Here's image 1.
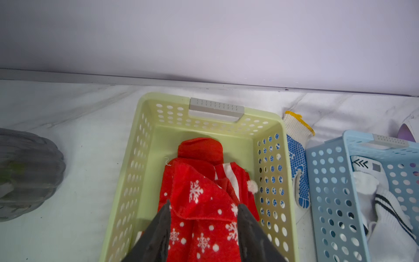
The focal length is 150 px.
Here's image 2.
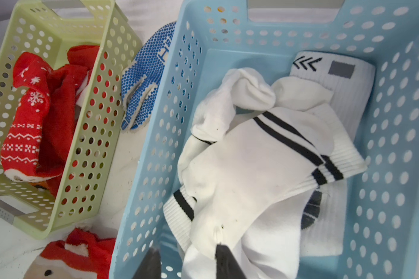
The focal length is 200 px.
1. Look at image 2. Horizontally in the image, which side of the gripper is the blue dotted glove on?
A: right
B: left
B
